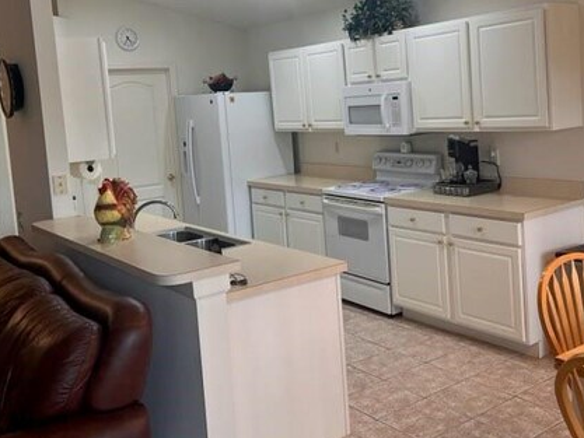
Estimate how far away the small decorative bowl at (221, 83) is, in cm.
589.8
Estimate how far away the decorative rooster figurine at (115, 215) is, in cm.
294.7
